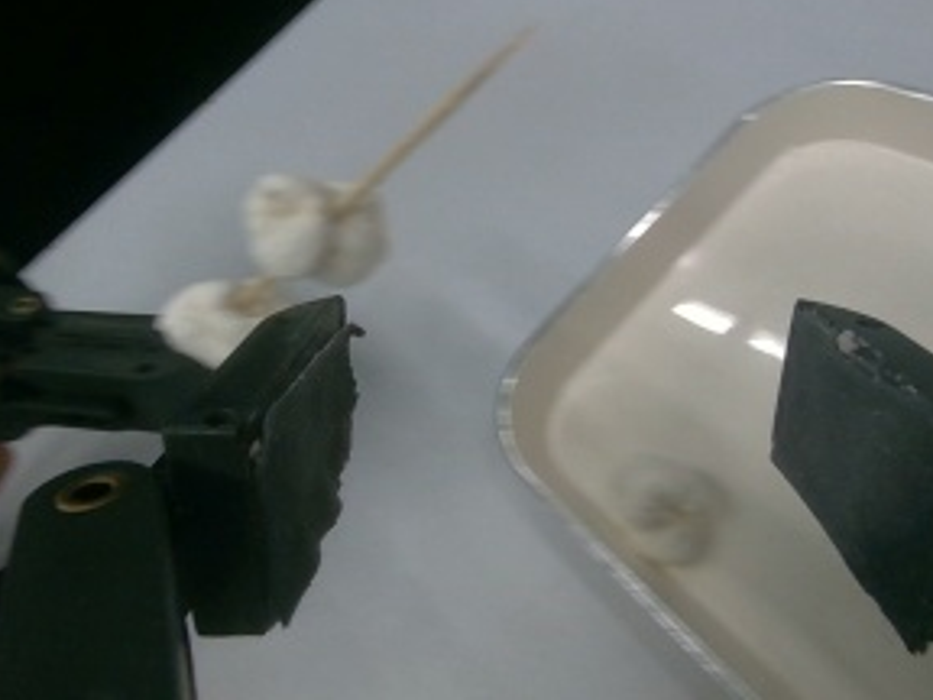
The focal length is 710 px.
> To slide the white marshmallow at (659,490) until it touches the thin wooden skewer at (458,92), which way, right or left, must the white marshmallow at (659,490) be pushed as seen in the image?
Left.
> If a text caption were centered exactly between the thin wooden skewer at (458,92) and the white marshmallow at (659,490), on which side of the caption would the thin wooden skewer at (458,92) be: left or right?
Left.
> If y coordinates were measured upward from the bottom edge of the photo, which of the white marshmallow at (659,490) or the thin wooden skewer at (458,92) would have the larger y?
The thin wooden skewer.
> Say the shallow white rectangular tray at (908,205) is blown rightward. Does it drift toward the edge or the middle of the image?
The edge.
